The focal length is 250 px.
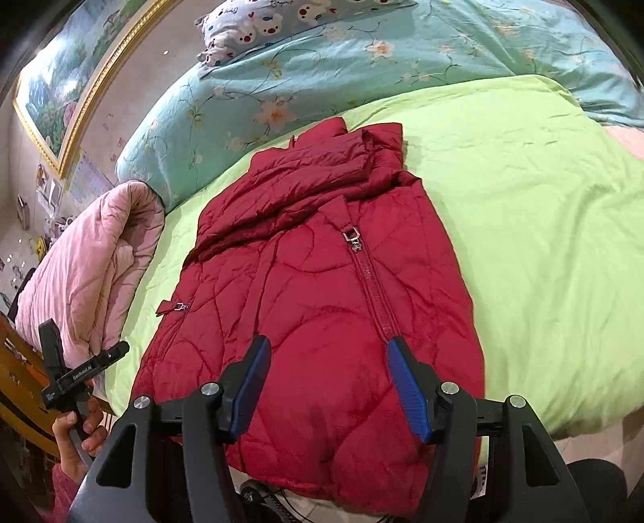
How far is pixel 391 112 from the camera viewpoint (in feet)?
1.57

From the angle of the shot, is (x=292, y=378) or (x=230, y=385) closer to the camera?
(x=230, y=385)

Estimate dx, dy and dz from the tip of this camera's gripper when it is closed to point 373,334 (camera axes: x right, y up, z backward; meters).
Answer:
(0.035, -0.010, -0.056)

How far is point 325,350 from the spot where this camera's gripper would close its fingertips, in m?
0.07

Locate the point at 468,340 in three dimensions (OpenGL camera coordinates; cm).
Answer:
(9.0, -4.1, -13.6)

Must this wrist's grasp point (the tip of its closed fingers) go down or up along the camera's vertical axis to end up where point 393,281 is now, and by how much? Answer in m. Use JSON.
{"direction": "up", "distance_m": 0.030}

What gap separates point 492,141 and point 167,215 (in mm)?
1025

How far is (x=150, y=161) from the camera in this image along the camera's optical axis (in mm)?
624

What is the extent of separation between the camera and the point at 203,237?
0.44 metres

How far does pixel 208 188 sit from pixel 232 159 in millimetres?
137

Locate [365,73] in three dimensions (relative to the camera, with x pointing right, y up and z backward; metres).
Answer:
(0.094, 0.488, -0.448)

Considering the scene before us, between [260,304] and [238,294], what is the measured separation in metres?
0.06

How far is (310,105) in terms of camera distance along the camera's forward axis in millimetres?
522

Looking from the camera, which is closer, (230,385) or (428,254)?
(230,385)

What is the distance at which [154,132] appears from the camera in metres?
0.55

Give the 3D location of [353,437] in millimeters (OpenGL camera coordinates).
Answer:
(17, -102, -131)

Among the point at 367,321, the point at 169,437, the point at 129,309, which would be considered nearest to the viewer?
the point at 169,437

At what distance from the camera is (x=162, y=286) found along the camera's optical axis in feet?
1.86

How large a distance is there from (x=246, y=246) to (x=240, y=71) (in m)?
0.48

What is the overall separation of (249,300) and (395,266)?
19.2cm

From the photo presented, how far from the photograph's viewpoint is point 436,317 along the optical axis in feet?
0.54

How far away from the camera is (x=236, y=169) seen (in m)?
0.65

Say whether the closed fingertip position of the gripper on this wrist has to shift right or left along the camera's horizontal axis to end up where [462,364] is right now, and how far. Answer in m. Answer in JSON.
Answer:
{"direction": "right", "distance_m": 0.080}

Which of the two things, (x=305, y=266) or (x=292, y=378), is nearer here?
(x=292, y=378)

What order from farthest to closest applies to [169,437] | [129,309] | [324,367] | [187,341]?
[129,309] > [187,341] > [324,367] > [169,437]

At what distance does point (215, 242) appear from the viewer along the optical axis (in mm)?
428

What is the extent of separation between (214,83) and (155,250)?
61.0 cm
